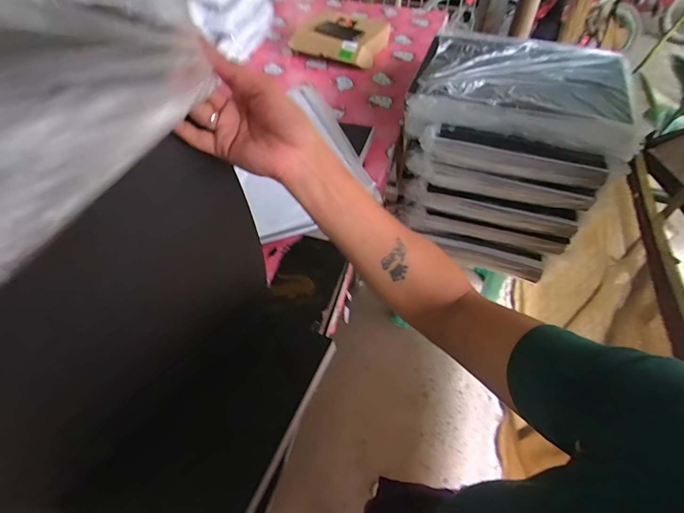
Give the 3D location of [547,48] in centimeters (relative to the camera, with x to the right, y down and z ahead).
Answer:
(60.5, -61.1, 111.3)

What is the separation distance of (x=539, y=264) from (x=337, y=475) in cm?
101.6

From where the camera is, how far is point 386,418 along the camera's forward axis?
1.494 m

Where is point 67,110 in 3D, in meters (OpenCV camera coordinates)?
(-0.143, -0.076, 0.197)

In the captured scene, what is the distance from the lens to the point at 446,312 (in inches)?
15.42

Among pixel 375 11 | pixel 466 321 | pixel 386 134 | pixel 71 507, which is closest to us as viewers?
pixel 466 321

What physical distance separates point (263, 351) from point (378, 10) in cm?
174.8

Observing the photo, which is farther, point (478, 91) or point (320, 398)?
point (320, 398)

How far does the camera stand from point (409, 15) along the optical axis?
1.699 m

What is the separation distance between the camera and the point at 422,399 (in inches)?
59.56

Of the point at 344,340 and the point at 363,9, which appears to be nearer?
the point at 344,340

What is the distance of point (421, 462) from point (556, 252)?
90.9cm

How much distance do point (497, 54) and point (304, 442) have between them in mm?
1431

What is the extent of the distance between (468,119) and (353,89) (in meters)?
0.473

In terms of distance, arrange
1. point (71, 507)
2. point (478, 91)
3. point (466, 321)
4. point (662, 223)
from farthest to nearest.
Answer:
point (478, 91) → point (662, 223) → point (71, 507) → point (466, 321)

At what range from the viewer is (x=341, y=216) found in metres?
0.361

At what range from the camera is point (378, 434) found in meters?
1.469

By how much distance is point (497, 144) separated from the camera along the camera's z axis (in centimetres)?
93.4

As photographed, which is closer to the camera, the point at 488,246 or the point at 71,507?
the point at 71,507

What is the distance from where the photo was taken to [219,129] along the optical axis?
340mm

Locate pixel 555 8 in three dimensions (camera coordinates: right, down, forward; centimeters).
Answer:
(99.0, -114.9, 175.3)

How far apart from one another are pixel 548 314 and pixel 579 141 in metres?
0.609

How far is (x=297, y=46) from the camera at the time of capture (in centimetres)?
135.5
